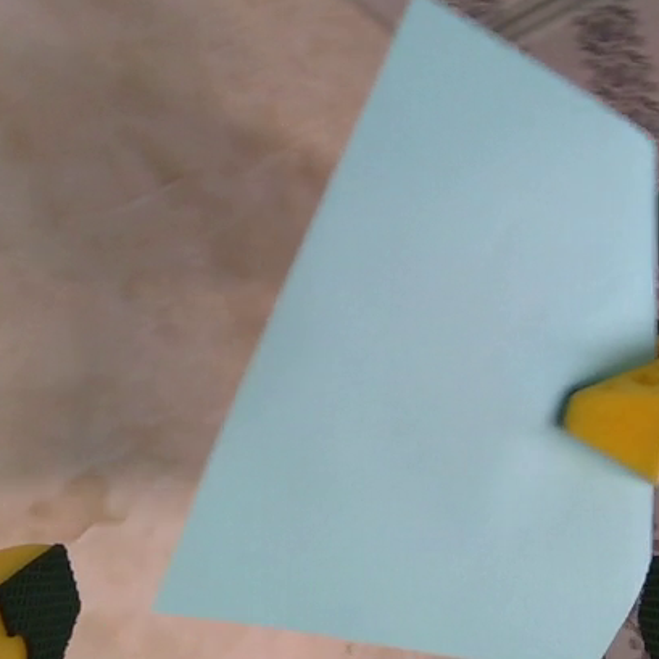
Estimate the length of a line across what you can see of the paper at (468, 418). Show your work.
Physical size ≈ 18.6 cm
Edges: (374, 642), (601, 107)
Size in the image = √((601 - 374)² + (642 - 107)²) = 581 px
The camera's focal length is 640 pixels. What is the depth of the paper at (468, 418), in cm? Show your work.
Depth = focal length × physical size / size in the image = 640 × 18.6 / 581 = 20.5 cm
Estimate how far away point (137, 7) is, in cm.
38.1
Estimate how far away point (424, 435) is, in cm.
20.1
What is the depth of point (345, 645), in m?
0.394
